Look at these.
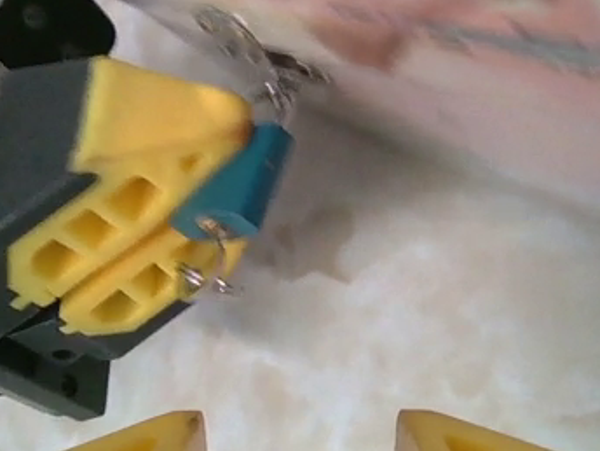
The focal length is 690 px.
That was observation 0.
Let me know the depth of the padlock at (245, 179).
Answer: roughly 5.9 in
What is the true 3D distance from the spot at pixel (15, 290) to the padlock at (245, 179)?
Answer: roughly 2.3 in
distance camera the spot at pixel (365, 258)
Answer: roughly 8.6 in
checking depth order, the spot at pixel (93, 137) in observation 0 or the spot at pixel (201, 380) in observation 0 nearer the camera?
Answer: the spot at pixel (93, 137) in observation 0
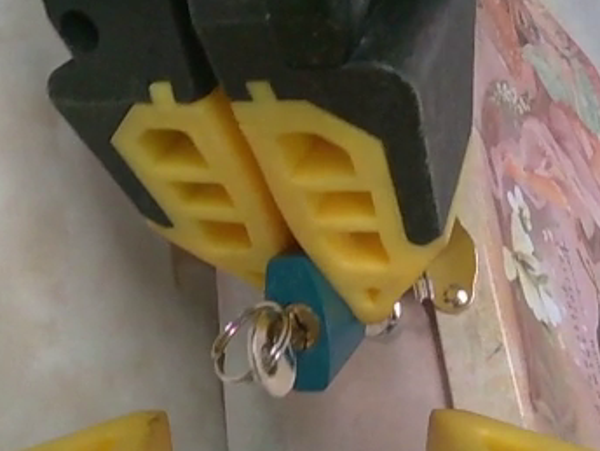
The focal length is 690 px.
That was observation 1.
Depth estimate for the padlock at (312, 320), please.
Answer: roughly 4.7 in
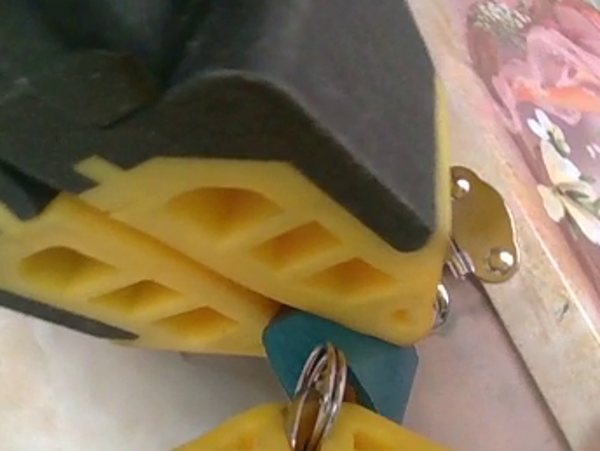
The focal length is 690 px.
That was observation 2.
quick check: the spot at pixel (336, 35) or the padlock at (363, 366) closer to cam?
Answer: the spot at pixel (336, 35)
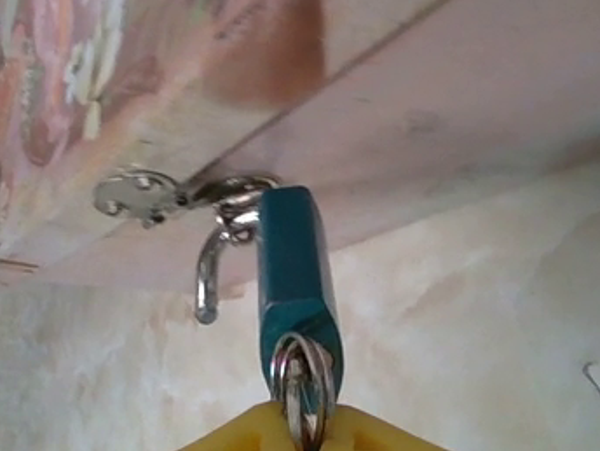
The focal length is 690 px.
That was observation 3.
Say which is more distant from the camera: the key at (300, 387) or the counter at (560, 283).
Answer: the counter
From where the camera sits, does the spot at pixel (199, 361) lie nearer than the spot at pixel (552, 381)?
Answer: nope
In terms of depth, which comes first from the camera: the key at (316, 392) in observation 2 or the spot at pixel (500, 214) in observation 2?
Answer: the key at (316, 392) in observation 2
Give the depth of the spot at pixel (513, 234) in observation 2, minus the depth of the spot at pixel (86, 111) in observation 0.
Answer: -1.0 in
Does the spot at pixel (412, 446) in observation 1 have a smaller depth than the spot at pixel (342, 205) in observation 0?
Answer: yep
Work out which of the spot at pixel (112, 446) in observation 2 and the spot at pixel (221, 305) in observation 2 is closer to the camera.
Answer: the spot at pixel (221, 305) in observation 2
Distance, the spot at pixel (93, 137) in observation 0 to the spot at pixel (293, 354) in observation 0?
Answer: roughly 4.4 in
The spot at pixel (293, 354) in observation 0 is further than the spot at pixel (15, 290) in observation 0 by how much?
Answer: roughly 2.9 in
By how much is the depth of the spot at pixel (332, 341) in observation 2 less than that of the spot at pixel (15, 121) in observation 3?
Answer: 3.2 in
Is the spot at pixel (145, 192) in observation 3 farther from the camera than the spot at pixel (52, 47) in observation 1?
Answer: nope
